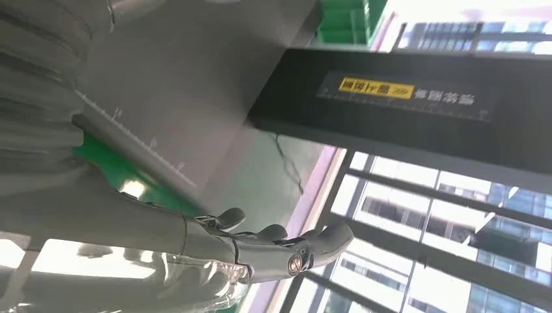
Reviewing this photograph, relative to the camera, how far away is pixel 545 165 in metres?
0.265

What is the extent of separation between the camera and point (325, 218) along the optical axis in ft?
7.737

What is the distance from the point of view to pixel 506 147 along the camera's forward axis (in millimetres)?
281

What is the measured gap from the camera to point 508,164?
273mm

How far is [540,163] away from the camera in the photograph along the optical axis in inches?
10.47

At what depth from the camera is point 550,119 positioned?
0.280m

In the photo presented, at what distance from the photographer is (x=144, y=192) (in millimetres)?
312

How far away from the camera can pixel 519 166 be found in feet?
0.885

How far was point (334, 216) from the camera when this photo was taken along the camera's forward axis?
2355 mm
